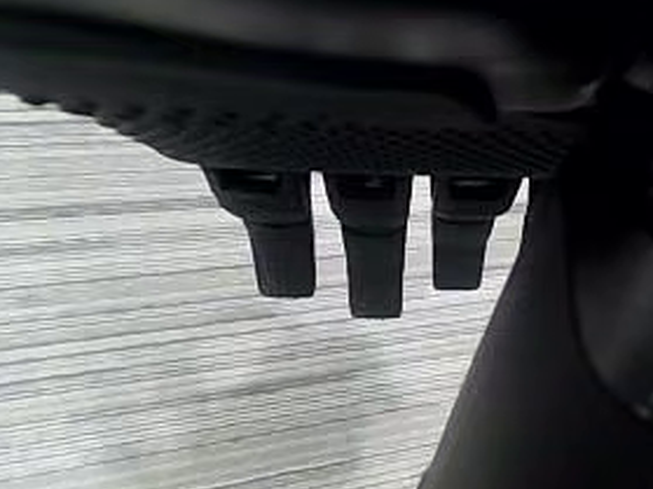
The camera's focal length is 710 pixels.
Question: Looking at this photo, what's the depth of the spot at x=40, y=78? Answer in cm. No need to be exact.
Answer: About 7 centimetres from the camera.

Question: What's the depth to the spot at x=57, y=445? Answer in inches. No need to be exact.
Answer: I'd estimate 22 inches.

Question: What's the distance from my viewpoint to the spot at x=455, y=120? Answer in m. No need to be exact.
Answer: Maybe 0.07 metres.

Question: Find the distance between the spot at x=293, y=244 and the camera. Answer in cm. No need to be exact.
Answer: About 15 centimetres.

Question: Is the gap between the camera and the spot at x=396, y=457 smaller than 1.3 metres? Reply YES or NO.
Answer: YES

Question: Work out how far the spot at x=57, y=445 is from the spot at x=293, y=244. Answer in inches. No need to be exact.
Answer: They're about 18 inches apart.

